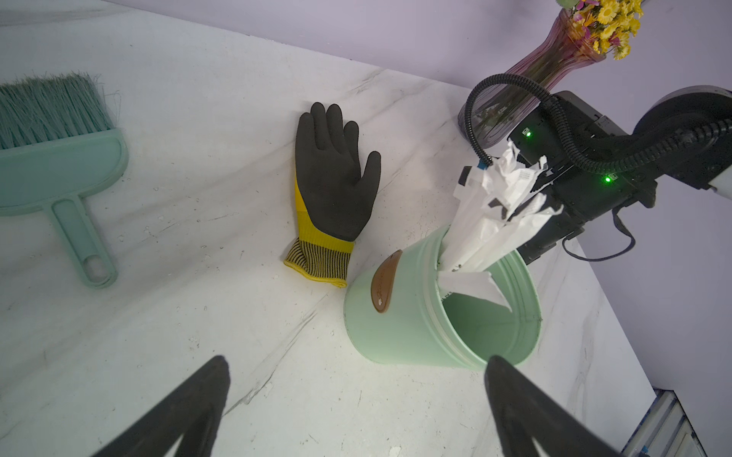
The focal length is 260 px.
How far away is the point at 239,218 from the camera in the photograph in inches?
11.04

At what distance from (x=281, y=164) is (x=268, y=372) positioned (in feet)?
0.718

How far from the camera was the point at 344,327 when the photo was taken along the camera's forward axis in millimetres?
290

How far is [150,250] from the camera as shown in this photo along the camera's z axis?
235 mm

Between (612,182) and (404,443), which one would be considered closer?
(612,182)

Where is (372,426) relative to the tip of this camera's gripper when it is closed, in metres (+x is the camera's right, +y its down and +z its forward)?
(0.013, 0.145, 0.170)

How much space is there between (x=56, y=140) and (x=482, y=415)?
52.6 cm

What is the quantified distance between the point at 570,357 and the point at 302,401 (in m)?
0.466

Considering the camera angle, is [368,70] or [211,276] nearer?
[211,276]

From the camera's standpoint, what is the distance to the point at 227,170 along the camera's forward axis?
294 mm

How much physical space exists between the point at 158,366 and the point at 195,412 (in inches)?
7.37

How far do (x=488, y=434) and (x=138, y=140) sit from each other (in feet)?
1.676

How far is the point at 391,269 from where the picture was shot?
22.7 centimetres

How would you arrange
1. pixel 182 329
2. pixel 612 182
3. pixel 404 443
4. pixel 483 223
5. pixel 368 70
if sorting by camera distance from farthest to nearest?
pixel 368 70 > pixel 404 443 > pixel 612 182 > pixel 182 329 > pixel 483 223

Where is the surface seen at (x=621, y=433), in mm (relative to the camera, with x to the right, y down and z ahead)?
(440, 328, 431)

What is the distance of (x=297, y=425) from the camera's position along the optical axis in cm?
23.8

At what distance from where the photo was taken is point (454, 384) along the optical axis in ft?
1.064

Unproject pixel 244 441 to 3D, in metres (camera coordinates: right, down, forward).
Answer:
(-0.097, 0.172, 0.217)

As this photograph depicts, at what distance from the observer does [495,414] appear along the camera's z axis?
0.296 feet

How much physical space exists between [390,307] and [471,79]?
0.618 metres

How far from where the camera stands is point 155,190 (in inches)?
10.01

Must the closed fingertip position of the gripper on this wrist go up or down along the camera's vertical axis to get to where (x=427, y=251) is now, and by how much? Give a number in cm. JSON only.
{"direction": "up", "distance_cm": 3.2}

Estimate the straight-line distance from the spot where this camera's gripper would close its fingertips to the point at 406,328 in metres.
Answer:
0.114

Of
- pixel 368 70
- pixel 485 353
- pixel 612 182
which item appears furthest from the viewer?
pixel 368 70

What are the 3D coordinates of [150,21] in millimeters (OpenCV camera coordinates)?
(-258, -235, 315)

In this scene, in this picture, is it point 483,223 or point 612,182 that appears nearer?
point 483,223

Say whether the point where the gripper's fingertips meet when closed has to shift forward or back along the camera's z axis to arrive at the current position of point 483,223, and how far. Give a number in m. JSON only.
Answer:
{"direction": "forward", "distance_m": 0.038}
